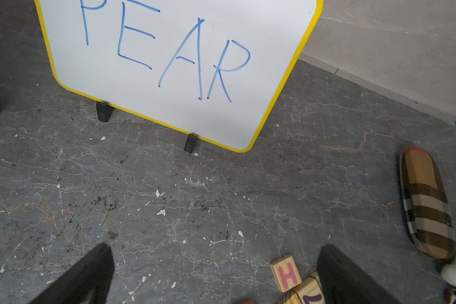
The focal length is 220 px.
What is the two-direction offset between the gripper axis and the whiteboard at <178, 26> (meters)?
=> The in-plane displacement from the gripper axis to the whiteboard at <178, 26> amounts to 0.047 meters left and 0.076 meters up.
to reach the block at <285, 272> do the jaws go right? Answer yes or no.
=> Yes
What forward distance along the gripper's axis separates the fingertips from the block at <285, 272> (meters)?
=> Ignoring sideways offset, the block at <285, 272> is ahead of the fingertips along the gripper's pointing direction by 0.112 meters.
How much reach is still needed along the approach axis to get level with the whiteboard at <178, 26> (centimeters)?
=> The whiteboard at <178, 26> lies ahead of the gripper tips, along the gripper axis, by 19.3 centimeters.
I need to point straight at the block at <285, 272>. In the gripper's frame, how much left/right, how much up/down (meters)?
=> To line the gripper up with the block at <285, 272> in its own frame, it should move 0.084 meters right and 0.191 meters down.
